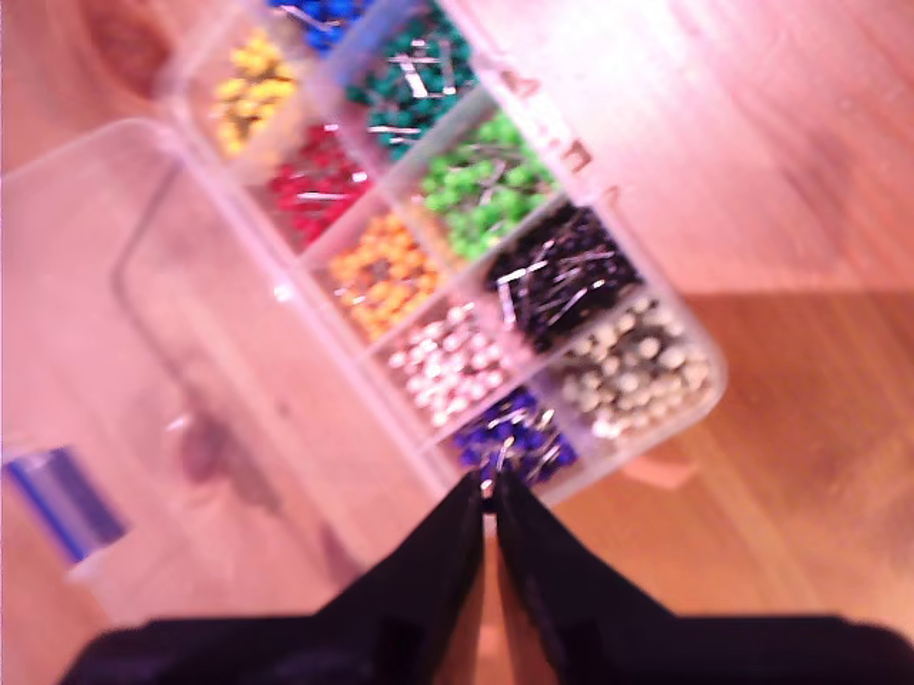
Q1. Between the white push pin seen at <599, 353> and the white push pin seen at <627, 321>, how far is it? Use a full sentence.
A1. The distance separating the white push pin seen at <627, 321> and the white push pin seen at <599, 353> is roughly 0.9 cm.

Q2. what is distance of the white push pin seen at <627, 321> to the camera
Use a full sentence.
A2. The camera depth at the white push pin seen at <627, 321> is 13.0 cm.

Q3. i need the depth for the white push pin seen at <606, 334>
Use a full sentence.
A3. Along the camera's viewing axis, the white push pin seen at <606, 334> is 13.1 cm out.

